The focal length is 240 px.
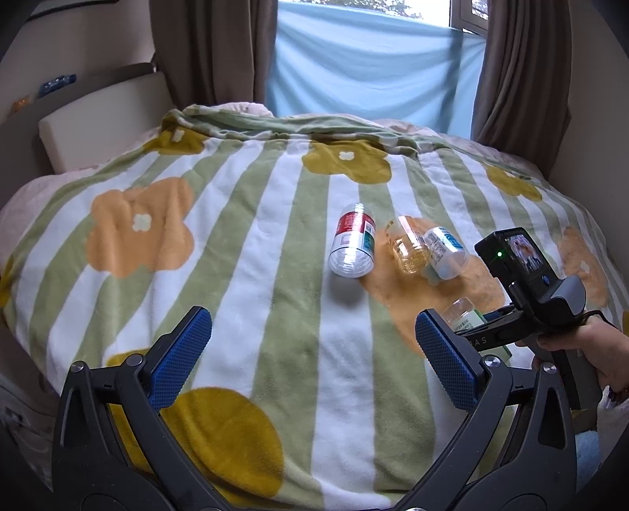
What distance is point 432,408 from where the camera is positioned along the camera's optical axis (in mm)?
209

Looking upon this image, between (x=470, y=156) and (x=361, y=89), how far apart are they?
2.045 feet

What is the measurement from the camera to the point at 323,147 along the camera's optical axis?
0.67 metres

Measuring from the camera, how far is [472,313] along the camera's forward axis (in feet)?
0.74

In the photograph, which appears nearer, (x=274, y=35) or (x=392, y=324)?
(x=392, y=324)

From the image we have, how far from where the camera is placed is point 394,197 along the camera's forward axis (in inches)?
20.79

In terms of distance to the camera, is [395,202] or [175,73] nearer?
[395,202]

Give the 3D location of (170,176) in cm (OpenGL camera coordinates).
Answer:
(-34.0, 15.2, -48.2)

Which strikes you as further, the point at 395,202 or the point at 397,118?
the point at 397,118

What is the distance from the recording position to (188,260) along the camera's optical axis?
1.211 feet

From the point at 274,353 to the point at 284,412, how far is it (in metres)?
0.07

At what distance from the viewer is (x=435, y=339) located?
9.0 centimetres

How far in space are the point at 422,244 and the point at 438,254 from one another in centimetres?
3.1

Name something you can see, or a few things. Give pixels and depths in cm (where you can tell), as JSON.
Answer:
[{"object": "cup", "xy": [462, 315], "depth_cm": 23.4}, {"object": "blue cloth", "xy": [370, 75], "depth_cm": 94.5}, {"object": "cream headboard", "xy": [98, 114]}]

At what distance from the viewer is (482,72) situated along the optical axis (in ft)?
2.45

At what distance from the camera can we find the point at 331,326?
0.30 metres

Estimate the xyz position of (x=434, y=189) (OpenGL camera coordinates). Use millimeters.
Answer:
(307, 132, -559)

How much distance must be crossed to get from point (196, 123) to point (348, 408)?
2.792 feet
